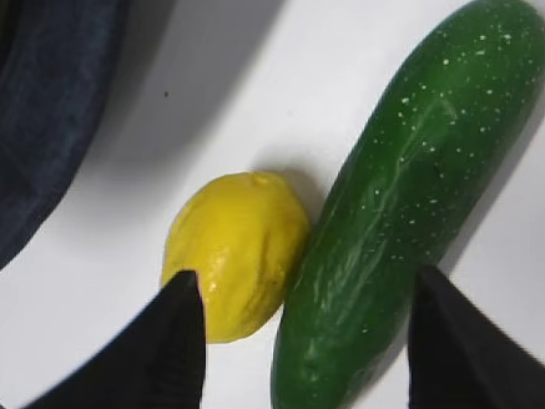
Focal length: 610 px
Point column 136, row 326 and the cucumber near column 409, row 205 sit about 121 millimetres from each other.
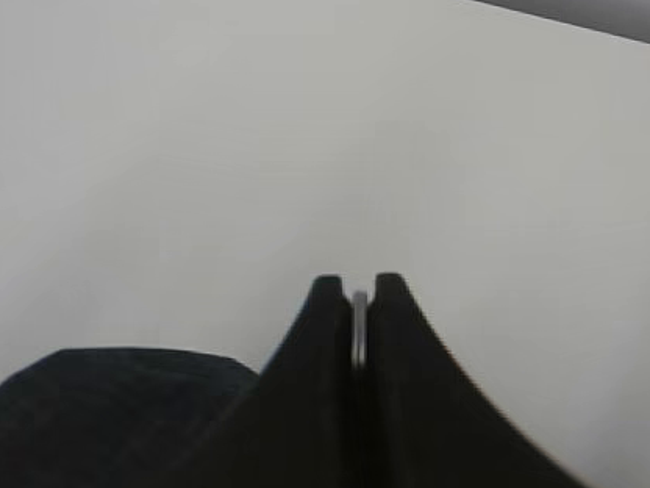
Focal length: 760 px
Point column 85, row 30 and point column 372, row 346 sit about 401 millimetres from each other.
